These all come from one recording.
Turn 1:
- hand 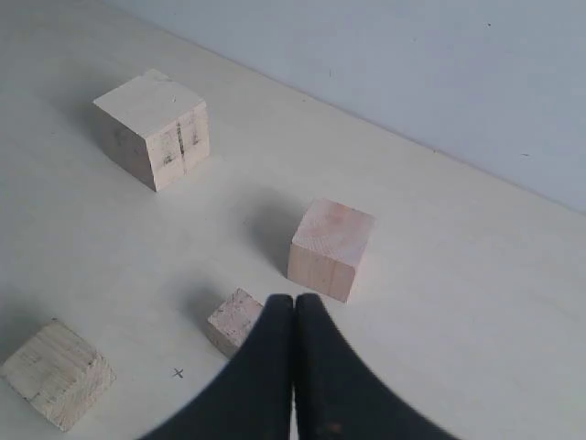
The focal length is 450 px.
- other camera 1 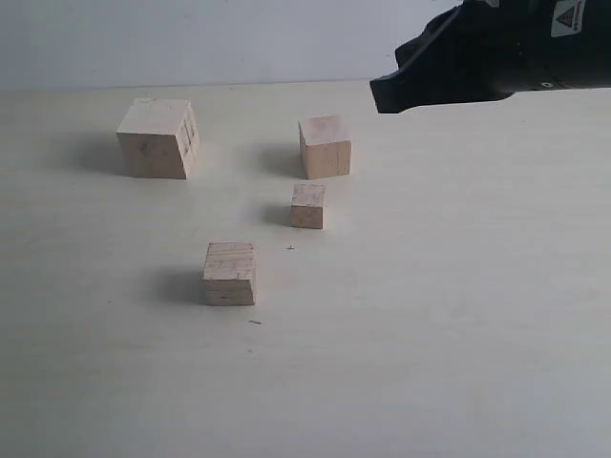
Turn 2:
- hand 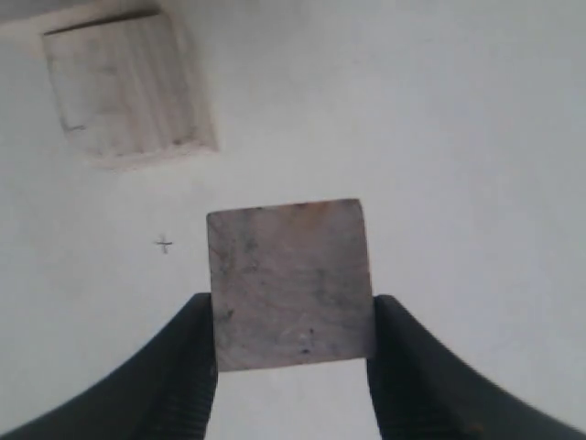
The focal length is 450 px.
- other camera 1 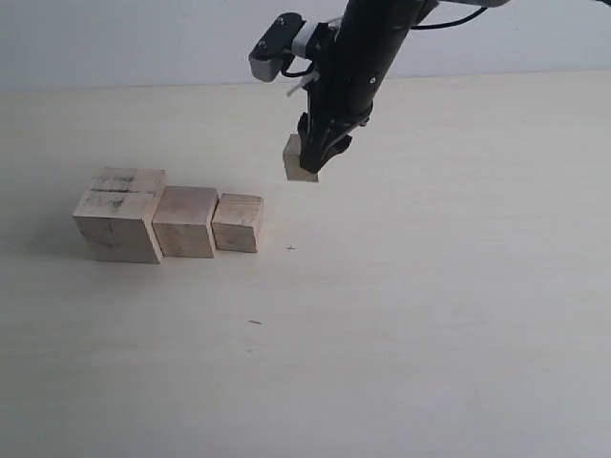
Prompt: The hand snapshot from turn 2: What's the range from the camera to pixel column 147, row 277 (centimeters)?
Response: 22 cm

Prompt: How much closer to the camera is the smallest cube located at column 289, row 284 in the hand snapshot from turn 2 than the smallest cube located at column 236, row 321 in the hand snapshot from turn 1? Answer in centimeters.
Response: 25 cm

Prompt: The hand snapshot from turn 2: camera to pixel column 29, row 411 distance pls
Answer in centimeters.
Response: 22 cm

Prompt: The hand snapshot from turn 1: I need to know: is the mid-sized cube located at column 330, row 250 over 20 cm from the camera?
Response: Yes

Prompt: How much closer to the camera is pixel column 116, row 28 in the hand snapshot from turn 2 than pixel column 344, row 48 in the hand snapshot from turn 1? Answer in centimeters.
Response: 38 cm

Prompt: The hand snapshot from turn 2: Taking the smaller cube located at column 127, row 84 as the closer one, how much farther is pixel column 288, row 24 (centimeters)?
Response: 6 cm

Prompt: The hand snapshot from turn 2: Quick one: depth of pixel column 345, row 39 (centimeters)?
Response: 22 cm

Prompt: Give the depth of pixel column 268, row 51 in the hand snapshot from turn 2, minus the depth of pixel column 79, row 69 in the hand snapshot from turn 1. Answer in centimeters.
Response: -38 cm

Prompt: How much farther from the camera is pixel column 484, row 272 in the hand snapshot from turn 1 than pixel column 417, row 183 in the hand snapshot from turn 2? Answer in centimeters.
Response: 23 cm

